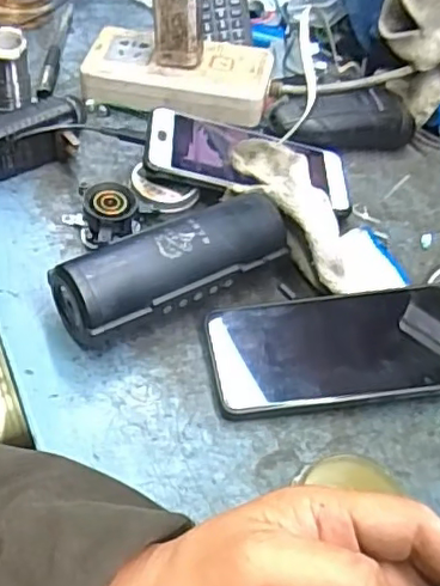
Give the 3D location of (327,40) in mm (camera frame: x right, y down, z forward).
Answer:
(97, -231, 667)

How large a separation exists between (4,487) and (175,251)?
0.18m

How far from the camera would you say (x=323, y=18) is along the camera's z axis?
64.1 cm

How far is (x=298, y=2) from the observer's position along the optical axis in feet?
2.12

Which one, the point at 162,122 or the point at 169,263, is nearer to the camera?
the point at 169,263

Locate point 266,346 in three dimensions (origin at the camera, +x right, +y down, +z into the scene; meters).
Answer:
(0.028, 0.034, 0.428)

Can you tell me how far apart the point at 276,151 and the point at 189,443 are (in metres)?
0.21

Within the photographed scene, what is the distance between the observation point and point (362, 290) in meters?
0.47

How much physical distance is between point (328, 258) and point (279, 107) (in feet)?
0.62

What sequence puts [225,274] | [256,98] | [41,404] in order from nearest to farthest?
[41,404], [225,274], [256,98]

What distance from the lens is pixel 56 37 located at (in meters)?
0.62

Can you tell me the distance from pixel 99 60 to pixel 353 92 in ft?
0.68

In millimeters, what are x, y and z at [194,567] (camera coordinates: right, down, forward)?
(-10, 103, 245)

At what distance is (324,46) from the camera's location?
2.214 ft

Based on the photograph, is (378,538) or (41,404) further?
(41,404)

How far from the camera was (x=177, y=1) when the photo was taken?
1.728 feet

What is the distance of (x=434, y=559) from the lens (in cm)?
26.1

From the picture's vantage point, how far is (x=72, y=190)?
51.0cm

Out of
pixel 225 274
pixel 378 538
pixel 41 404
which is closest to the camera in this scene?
pixel 378 538

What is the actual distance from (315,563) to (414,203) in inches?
15.10

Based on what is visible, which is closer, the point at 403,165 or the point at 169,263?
the point at 169,263

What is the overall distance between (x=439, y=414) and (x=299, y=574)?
22.7 cm

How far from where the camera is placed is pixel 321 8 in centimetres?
63.0
